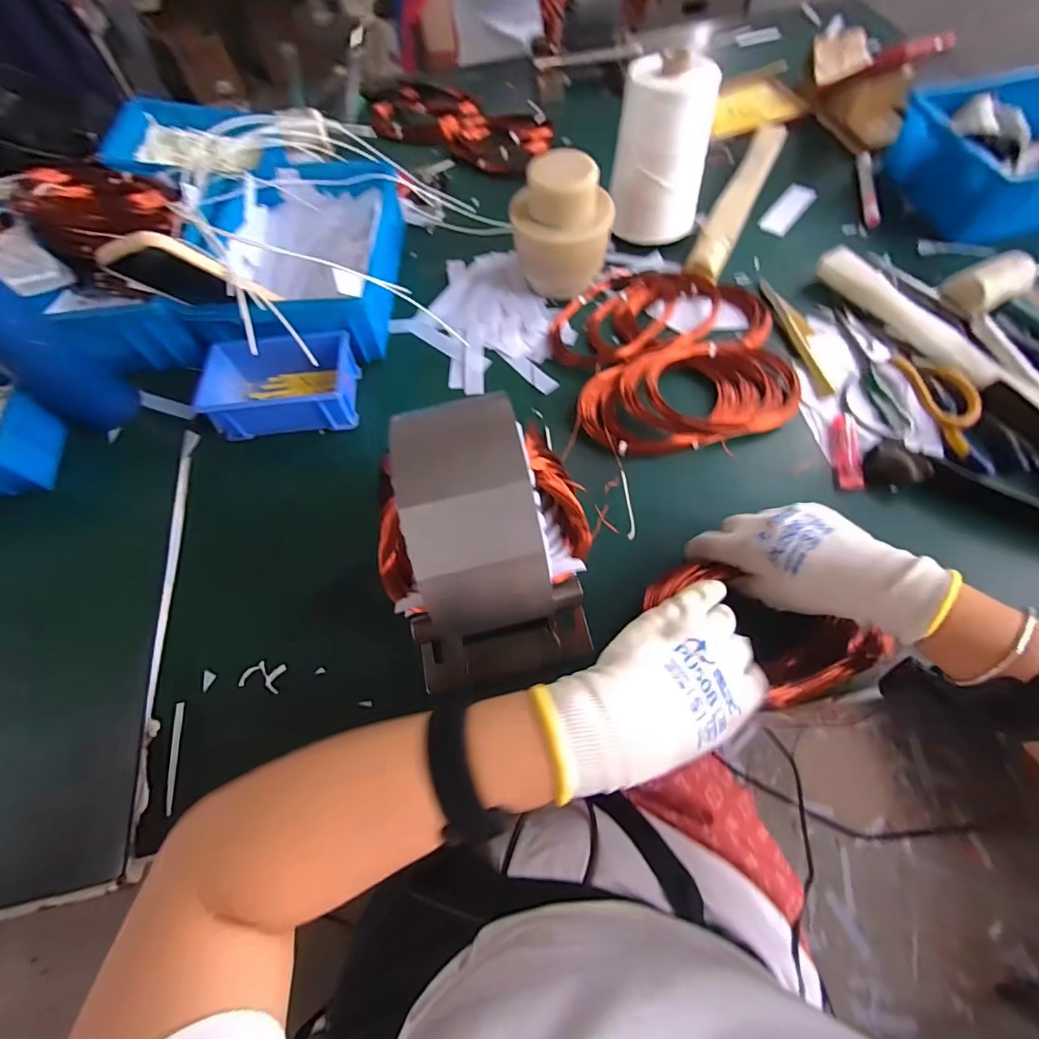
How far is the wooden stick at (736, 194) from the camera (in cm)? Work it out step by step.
Endpoints: (772, 125), (699, 277)
Physical size ≈ 22.4 cm
Size in the image = √((772 - 699)² + (277 - 125)²) = 169 px
Focal length ≈ 460 px
Depth = focal length · physical size / size in the image = 460 · 22.4 / 169 = 61.0 cm
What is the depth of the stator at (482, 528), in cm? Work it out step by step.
Endpoints: (444, 403), (495, 631)
Physical size ≈ 15.2 cm
Size in the image = √((495 - 444)² + (631 - 403)²) = 234 px
Depth = focal length · physical size / size in the image = 460 · 15.2 / 234 = 29.9 cm
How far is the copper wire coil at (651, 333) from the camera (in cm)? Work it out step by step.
Endpoints: (547, 337), (766, 306)
Physical size ≈ 26.1 cm
Size in the image = √((766 - 547)² + (337 - 306)²) = 221 px
Depth = focal length · physical size / size in the image = 460 · 26.1 / 221 = 54.3 cm
